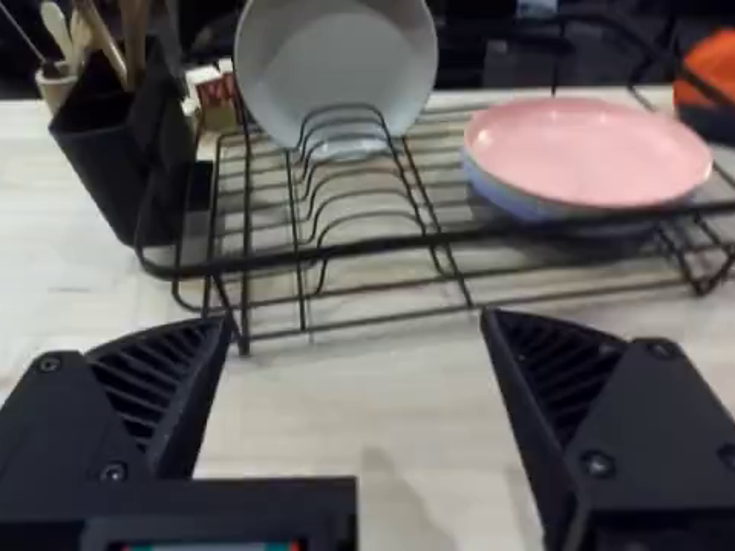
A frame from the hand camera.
Query: Where along the depth axis is the rack located at 357,216, counting from the camera? Give it in cm. Digits only.
Result: 46.5
Query: Where along the depth axis is the spot at pixel 587,74, counting from the camera? Give it in cm. Digits only.
Result: 275.1
Query: Where along the depth axis is the spot at pixel 506,268, counting from the camera? Give it in cm. Digits only.
Result: 41.2
